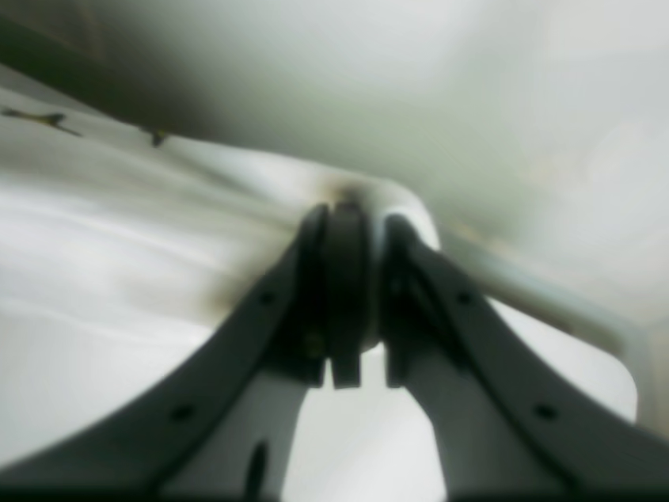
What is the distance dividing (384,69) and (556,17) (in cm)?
18.1

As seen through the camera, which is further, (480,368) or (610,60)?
(610,60)

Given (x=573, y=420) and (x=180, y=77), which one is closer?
(x=573, y=420)

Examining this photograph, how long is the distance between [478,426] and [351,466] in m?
0.462

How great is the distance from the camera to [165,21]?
0.589 metres

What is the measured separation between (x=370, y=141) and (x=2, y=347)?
47.7cm

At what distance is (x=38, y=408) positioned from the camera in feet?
1.536

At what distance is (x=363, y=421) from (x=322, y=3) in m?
0.471

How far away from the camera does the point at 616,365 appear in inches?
22.54

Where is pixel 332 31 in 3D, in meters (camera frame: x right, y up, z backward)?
(-0.001, 0.245, -0.488)

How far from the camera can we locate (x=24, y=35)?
716 mm

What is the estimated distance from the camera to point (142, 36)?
2.058 ft

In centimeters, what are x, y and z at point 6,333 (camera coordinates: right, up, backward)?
(-35.6, -9.0, -49.8)

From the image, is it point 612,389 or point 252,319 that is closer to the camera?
point 252,319

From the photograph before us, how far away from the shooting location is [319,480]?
1.524 ft

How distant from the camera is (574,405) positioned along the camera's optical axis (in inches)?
2.23

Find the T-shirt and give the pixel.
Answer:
[18,208]

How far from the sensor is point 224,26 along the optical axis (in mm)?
555
